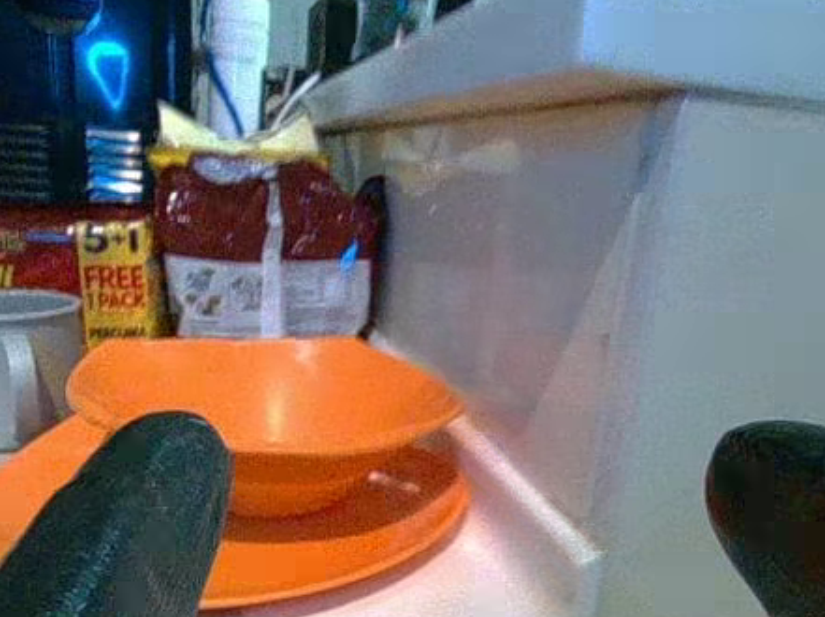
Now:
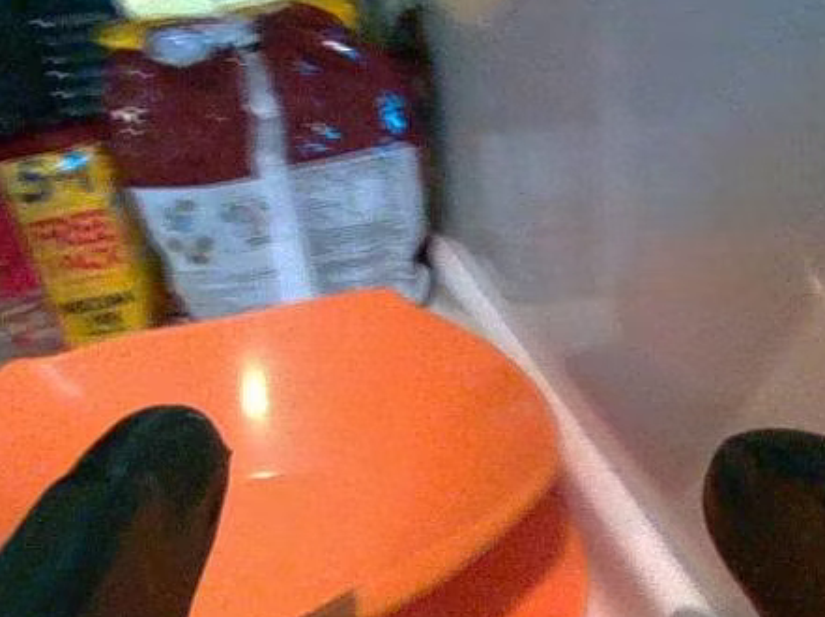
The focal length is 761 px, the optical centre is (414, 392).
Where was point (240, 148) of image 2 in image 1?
[251, 242]
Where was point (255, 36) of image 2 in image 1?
[274, 174]
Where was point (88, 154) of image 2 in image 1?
[139, 227]
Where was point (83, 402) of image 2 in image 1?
[155, 372]
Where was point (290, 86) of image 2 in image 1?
[292, 209]
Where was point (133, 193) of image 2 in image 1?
[168, 258]
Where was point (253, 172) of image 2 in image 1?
[257, 260]
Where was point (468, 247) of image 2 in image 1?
[395, 335]
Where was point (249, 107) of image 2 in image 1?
[265, 217]
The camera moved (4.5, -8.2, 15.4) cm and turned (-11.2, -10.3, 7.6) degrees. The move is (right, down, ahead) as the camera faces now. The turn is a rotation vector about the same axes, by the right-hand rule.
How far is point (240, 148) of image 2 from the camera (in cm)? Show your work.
Match in image 1: (251, 242)
Lens distortion: small
Without the rotation = (251, 242) rotated by (11.2, 10.3, -7.6) degrees = (356, 100)
Disparity in x = 356 - 240 = 116 px
Pixels from centre = 356 - 414 = -58 px
Depth = (focal length * move right - pixels from centre * move ahead) / disparity = (761 * 4.5 - (-58) * 15.4) / 116 = (3424.5 - (-893.2)) / 116 = 4317.7 / 116 = 37.2 cm
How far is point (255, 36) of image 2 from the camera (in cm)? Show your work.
Match in image 1: (274, 174)
Lens distortion: small
Without the rotation = (274, 174) rotated by (11.2, 10.3, -7.6) degrees = (368, 21)
Disparity in x = 368 - 255 = 113 px
Pixels from centre = 368 - 414 = -46 px
Depth = (focal length * move right - pixels from centre * move ahead) / disparity = (761 * 4.5 - (-46) * 15.4) / 113 = (3424.5 - (-708.4)) / 113 = 4132.9 / 113 = 36.6 cm
